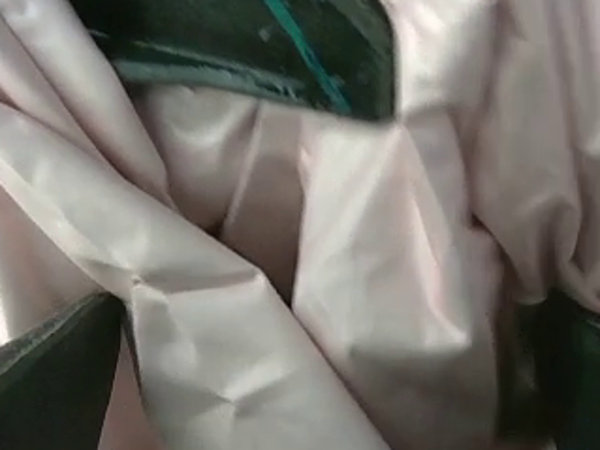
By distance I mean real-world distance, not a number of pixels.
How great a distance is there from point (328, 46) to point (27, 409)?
0.221 ft

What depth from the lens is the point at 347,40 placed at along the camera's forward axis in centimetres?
10.0

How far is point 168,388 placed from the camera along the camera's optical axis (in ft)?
0.403

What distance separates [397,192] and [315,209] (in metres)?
0.014

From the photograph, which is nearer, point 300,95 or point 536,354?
point 300,95

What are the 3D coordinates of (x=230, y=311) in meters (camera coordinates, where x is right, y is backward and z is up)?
(-0.011, -0.117, -0.014)

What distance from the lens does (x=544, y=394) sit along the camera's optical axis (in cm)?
14.0

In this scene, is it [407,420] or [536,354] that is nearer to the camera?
[407,420]

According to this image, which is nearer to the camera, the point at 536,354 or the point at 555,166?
the point at 555,166

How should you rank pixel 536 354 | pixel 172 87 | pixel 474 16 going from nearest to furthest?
pixel 474 16
pixel 172 87
pixel 536 354

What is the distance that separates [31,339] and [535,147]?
8.5 cm

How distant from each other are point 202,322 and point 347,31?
5.1 centimetres

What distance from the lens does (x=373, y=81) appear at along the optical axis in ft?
0.335

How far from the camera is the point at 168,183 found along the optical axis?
4.94 inches

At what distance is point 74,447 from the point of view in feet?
0.416

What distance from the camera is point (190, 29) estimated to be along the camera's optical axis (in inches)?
4.40

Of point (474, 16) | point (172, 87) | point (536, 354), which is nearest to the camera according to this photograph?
point (474, 16)

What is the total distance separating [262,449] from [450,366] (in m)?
0.032

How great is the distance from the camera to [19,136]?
110 mm

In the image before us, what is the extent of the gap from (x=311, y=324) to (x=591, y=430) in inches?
1.90

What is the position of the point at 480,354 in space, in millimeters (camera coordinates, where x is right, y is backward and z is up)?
(29, -115, -21)

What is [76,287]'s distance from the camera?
136 mm

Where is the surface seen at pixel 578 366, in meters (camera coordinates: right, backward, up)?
(0.047, -0.122, -0.024)
